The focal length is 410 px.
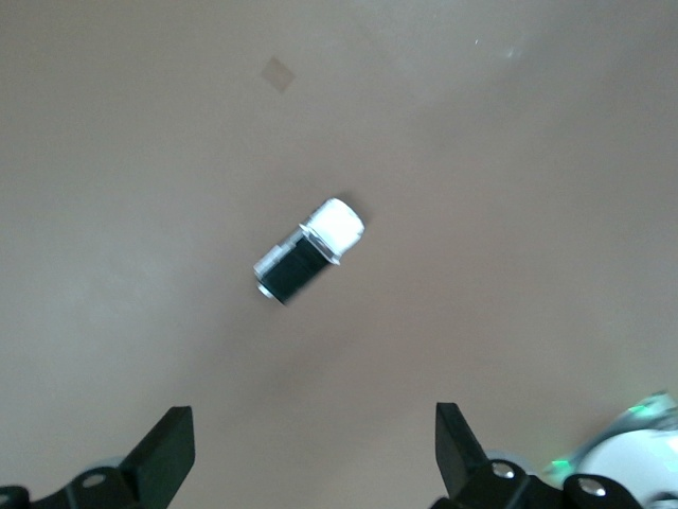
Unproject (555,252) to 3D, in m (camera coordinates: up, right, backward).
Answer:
(0.008, 0.258, -0.493)

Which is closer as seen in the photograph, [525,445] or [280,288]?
[280,288]

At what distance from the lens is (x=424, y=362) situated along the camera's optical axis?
52.5 cm

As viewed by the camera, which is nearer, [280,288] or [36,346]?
[280,288]

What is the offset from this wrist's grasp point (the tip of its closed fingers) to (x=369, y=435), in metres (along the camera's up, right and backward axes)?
(-0.175, 0.047, -0.387)

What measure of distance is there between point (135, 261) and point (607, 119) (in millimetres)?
553

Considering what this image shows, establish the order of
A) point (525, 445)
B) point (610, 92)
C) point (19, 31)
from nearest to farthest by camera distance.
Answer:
point (19, 31)
point (610, 92)
point (525, 445)

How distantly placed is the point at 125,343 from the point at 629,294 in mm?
628

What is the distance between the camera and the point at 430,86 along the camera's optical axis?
431 mm

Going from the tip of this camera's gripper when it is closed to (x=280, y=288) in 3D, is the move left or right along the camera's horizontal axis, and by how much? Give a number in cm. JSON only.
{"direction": "left", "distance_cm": 5.7}

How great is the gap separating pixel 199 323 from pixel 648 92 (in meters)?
0.571

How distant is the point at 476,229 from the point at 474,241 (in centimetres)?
1.4

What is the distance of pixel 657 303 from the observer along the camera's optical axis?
52.2 centimetres

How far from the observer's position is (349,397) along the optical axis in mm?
533

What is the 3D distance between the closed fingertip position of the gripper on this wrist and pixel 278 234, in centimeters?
32.3

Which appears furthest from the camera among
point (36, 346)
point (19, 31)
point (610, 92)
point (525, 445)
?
point (525, 445)

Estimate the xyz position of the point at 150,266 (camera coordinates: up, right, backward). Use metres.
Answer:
(-0.009, -0.219, -0.467)

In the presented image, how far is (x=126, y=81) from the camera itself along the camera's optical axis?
1.348 ft

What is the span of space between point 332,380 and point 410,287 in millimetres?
156

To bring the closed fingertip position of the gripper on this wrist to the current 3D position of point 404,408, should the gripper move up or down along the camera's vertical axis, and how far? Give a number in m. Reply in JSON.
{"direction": "down", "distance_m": 0.136}

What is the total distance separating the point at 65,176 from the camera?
43.3 centimetres

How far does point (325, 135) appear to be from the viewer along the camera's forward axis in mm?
439

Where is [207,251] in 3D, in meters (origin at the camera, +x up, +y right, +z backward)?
(0.008, -0.154, -0.467)

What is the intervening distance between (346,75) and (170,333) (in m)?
0.357

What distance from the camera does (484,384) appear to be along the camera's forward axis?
1.773 feet

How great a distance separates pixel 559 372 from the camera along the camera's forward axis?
54.2 centimetres
